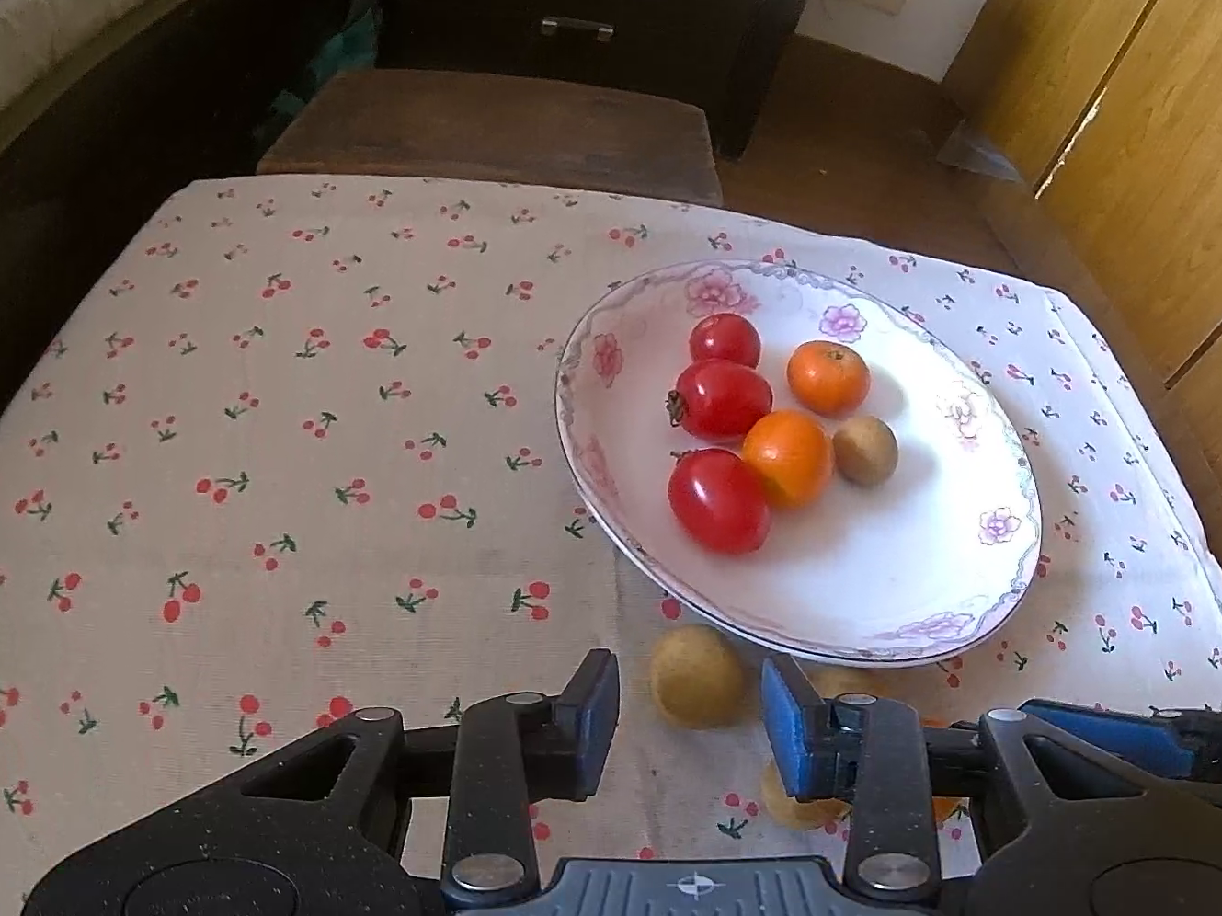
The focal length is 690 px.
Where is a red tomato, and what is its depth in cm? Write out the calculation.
Location: (714, 496)
Opposite edges: (705, 448), (730, 554)
Span in the image = √((730 − 705)² + (554 − 448)²) = 109 px
Actual span ≈ 3.4 cm
Depth = focal length × actual span ÷ span in the image = 690 × 3.4 ÷ 109 = 21.5 cm
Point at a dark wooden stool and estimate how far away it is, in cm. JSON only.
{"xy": [377, 122], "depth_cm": 34.2}
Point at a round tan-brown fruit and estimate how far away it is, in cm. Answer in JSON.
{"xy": [699, 678], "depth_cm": 18.6}
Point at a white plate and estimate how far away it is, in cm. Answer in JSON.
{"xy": [908, 570], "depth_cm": 24.2}
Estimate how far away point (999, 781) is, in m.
0.08
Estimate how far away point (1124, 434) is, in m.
0.35
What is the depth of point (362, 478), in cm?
21.2
